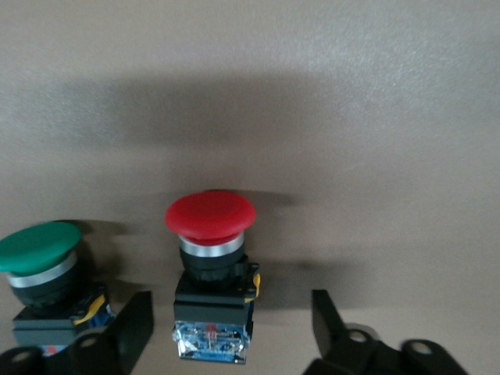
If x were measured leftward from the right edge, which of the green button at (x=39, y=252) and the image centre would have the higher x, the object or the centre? the object
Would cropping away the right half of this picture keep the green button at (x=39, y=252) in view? yes
